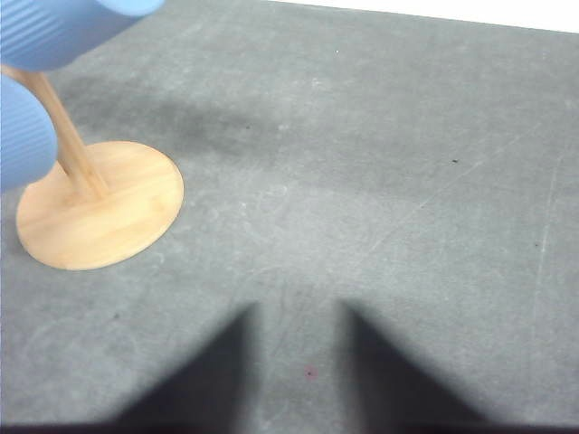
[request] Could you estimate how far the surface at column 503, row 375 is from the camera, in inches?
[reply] ~11.5 in
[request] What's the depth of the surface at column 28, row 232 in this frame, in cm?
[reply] ~36.1 cm
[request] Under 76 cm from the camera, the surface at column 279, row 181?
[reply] yes
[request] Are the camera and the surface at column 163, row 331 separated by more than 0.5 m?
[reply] no
